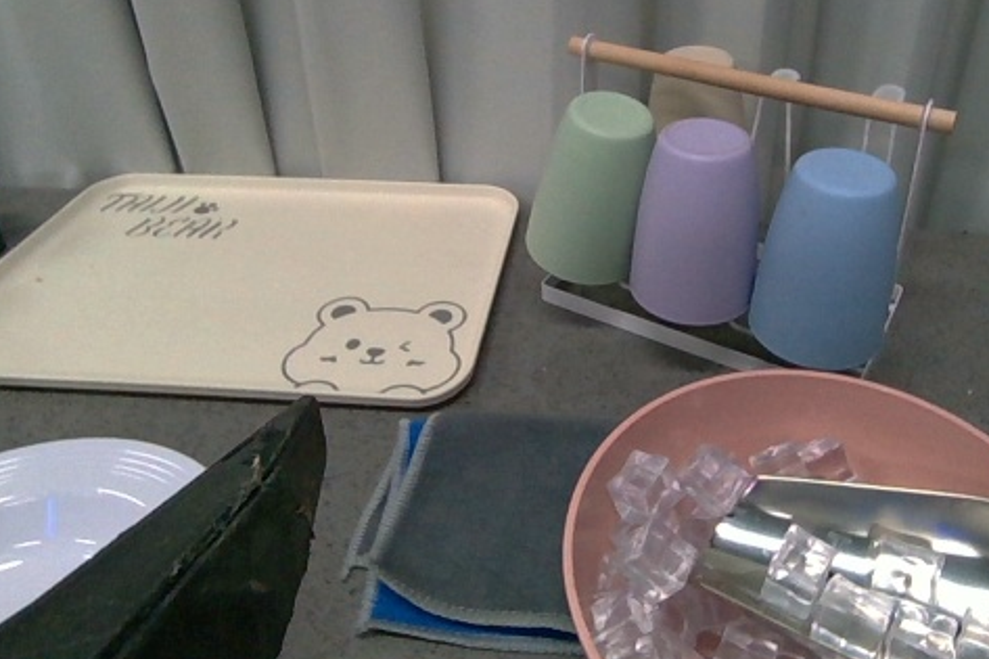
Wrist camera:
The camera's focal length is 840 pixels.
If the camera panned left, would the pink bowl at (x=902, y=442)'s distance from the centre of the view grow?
yes
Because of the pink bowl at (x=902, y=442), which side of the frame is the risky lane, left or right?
right
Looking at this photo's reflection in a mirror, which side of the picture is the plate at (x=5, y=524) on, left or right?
right
